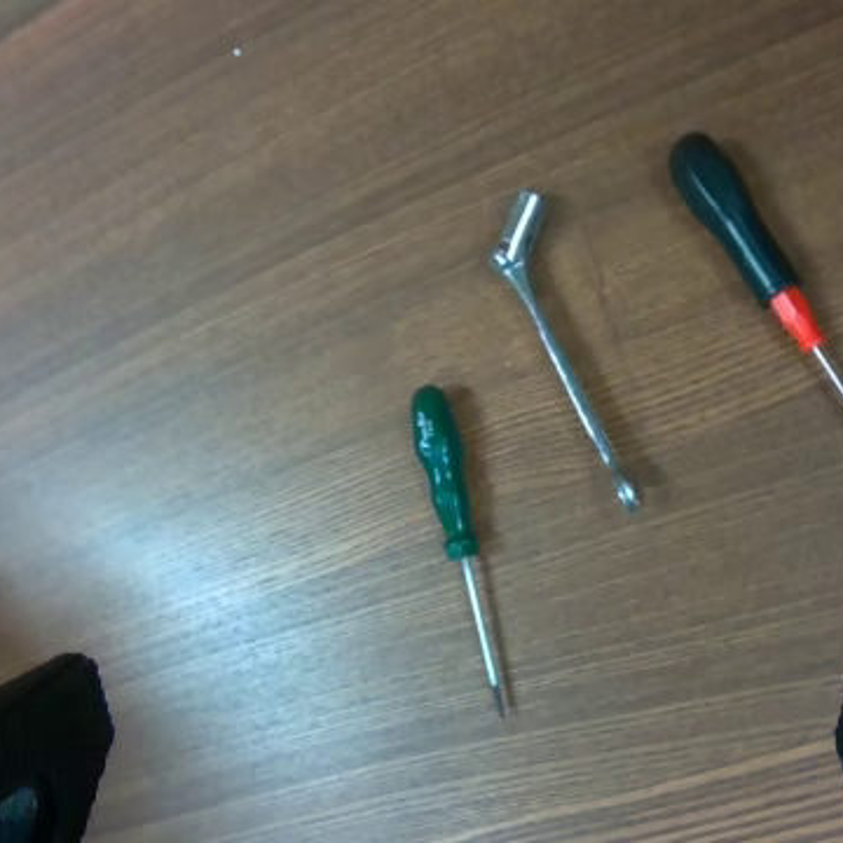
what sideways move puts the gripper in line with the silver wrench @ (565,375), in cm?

The lateral move that lines the hand up with the silver wrench @ (565,375) is 4 centimeters right.

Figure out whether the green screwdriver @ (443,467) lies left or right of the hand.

To reach the green screwdriver @ (443,467), the hand has to go left.

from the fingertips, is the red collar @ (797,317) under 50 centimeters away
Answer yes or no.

Yes

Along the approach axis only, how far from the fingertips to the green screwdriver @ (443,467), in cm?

In the gripper's forward direction, the gap from the tips to the green screwdriver @ (443,467) measures 20 centimeters.

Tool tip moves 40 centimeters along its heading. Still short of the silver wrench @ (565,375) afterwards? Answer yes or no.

No

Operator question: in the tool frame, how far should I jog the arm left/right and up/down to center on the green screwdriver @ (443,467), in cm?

To line the gripper up with the green screwdriver @ (443,467) in its own frame, it should move 1 centimeter left and 8 centimeters down.

